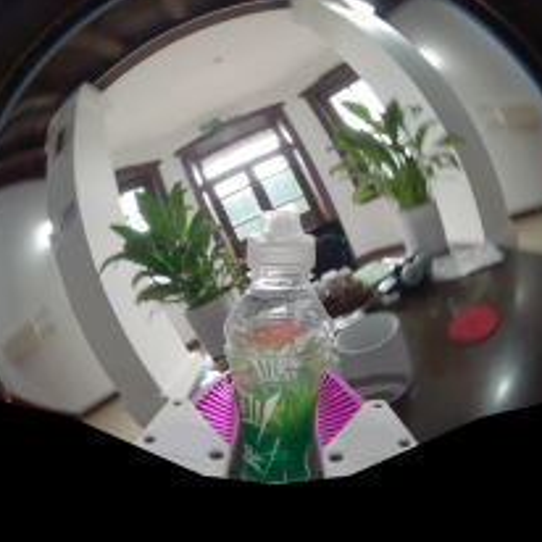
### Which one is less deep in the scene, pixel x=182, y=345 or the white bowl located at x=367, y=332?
The white bowl located at x=367, y=332.

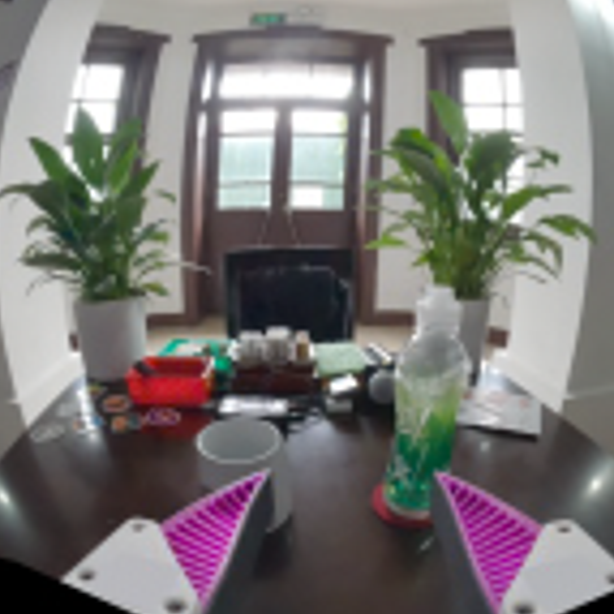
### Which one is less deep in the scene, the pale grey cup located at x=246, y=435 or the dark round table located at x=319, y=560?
The dark round table.

